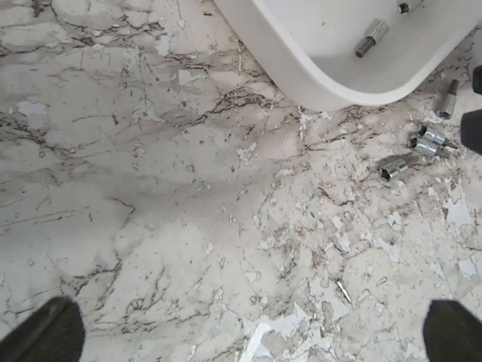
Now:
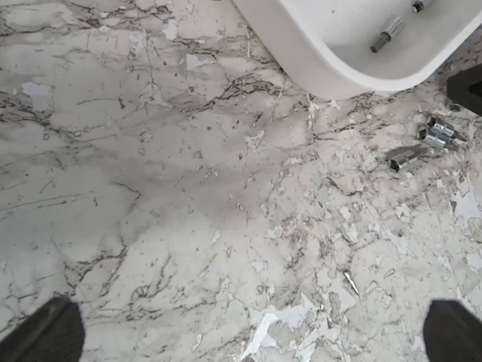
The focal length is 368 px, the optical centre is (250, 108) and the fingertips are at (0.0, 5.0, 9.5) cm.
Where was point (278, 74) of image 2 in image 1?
[269, 86]
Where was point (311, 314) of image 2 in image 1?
[304, 323]
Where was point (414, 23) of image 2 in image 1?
[404, 32]
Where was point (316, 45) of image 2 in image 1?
[302, 60]
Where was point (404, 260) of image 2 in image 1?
[396, 267]
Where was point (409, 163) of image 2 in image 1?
[400, 171]
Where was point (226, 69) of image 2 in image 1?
[218, 83]
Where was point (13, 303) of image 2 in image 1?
[10, 318]
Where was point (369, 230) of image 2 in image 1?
[361, 239]
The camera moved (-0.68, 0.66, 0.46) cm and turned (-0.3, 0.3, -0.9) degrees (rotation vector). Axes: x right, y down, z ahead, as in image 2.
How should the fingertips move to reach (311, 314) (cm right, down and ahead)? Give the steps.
Match in image 1: (304, 323)
Lens distortion: small
Corrected for the turn = (304, 323) rotated by (0.3, -0.3, 0.9) degrees = (299, 321)
Disparity in x = 299 − 311 = -12 px
Pixels from centre = 299 − 250 = 49 px
Depth = (focal length × move right − pixels from centre × move ahead) / disparity = (368 × (-0.68) − 49 × 0.46) / (-12) = (-250.24 − 22.54) / (-12) = -272.78 / (-12) = 22.7 cm
Right of the camera ≈ 3.7 cm
Down from the camera ≈ 11.9 cm
From the fingertips = (right, down, depth) − fingertips = (3.7, 11.9, 22.7) − (0.0, 5.0, 9.5) = (3.7, 6.9, 13.2) cm
Would the fingertips close on that exact spot? no
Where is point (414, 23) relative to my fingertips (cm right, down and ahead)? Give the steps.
Match in image 1: (404, 32)
Lens distortion: small
Corrected for the turn = (404, 32) rotated by (0.3, -0.3, 0.9) degrees = (403, 33)
Disparity in x = 403 − 414 = -11 px
Pixels from centre = 403 − 250 = 153 px
Depth = (focal length × move right − pixels from centre × move ahead) / disparity = (368 × (-0.68) − 153 × 0.46) / (-11) = (-250.24 − 70.38) / (-11) = -320.62 / (-11) = 29.1 cm
Right of the camera ≈ 13.0 cm
Down from the camera ≈ -6.3 cm
From the fingertips = (right, down, depth) − fingertips = (13.0, -6.3, 29.1) − (0.0, 5.0, 9.5) = (13.0, -11.3, 19.6) cm
Would the fingertips close on that exact spot? no
